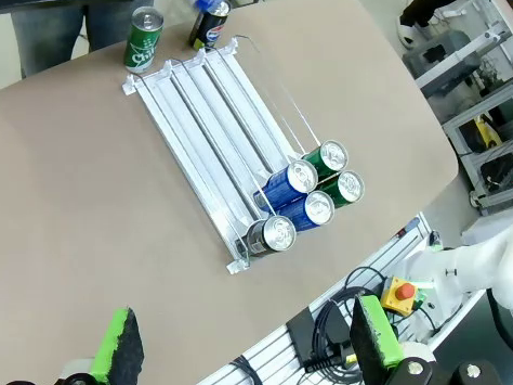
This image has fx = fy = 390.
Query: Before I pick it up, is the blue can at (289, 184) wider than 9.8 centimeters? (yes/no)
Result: no
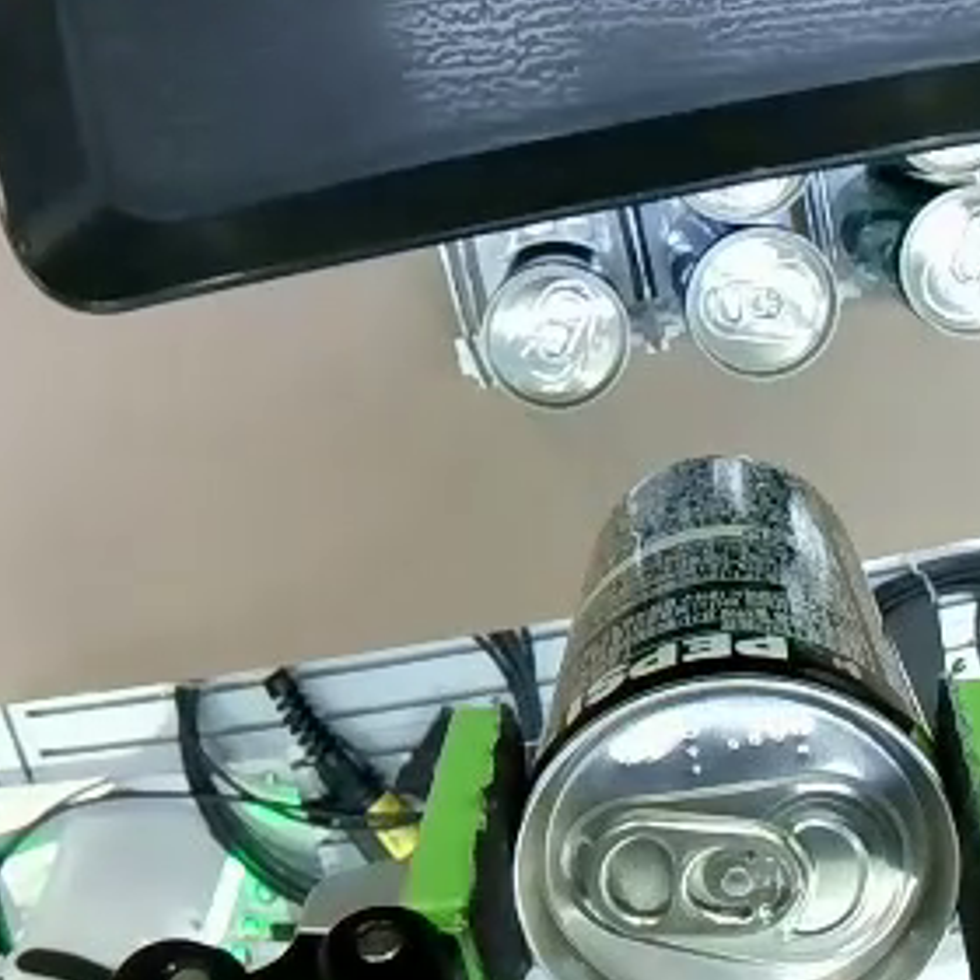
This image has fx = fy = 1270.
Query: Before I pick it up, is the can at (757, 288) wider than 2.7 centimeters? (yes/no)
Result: yes
